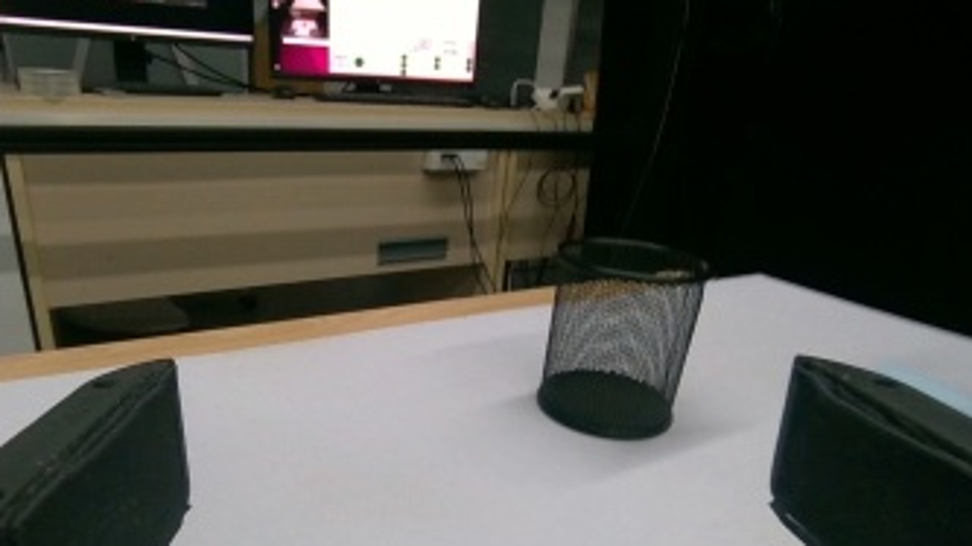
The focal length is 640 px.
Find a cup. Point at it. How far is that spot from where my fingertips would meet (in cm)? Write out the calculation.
Where the fingertips would meet: pixel (464, 386), depth ≈ 11.4 cm
Cup: pixel (620, 337), depth ≈ 34.3 cm
Forward = object depth - fingertip depth = 34.3 - 11.4 = 22.9 cm
Right of the fingertips ≈ 10.4 cm
Down from the fingertips ≈ -1.1 cm
Distance = √(forward² + right² + down²) = √(22.9² + 10.4² + (-1.1)²) = 25.2 cm
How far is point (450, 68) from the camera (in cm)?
188.4
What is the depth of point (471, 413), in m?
0.39
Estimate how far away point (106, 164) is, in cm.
129.2
